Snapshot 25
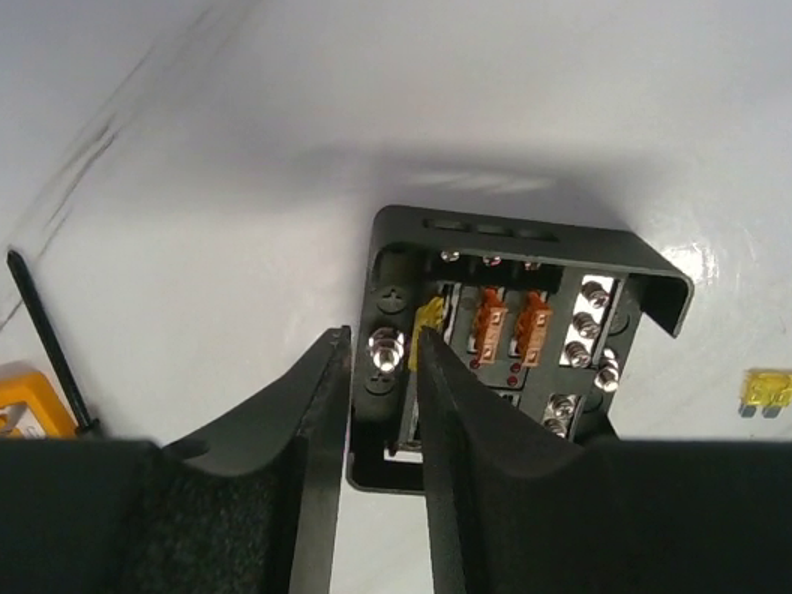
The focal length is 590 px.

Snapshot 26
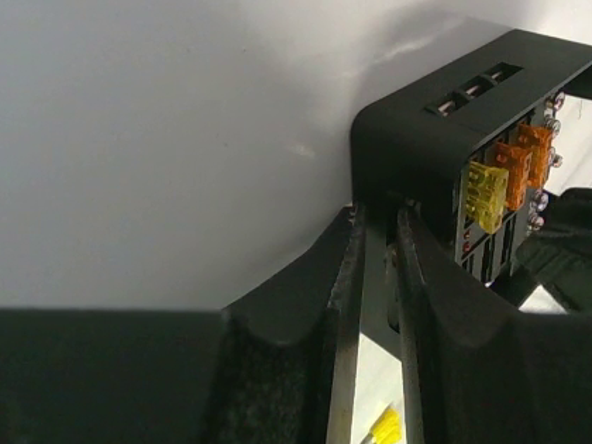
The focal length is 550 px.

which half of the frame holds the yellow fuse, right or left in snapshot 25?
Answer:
right
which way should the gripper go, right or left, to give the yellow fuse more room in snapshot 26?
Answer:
left
